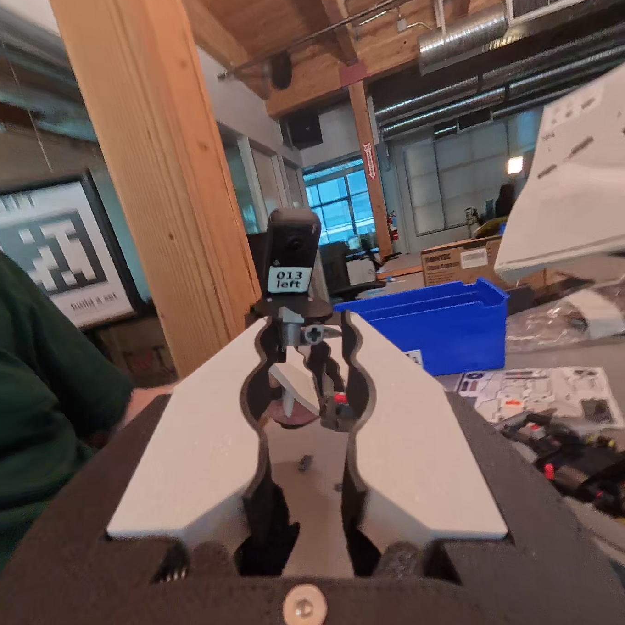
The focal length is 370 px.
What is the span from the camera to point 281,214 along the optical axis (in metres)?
0.32

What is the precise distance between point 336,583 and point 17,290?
0.42 meters

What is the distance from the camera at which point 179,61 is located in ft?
2.43

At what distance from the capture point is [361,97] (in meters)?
4.95

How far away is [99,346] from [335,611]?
0.93 metres

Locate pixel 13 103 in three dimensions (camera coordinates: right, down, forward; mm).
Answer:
(-2046, -1399, 2703)

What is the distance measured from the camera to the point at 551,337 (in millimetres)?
540

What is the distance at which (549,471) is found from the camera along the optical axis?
0.745ft

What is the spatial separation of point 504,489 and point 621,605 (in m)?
0.02

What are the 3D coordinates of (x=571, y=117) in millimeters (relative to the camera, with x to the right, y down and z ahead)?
(255, -187, 391)

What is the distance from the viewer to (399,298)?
0.72 m

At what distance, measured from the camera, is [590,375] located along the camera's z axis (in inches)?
17.18

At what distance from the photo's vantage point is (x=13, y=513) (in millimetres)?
236

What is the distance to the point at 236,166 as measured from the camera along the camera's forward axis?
464.6cm

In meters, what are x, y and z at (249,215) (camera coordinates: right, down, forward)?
(-0.778, -1.154, 4.778)
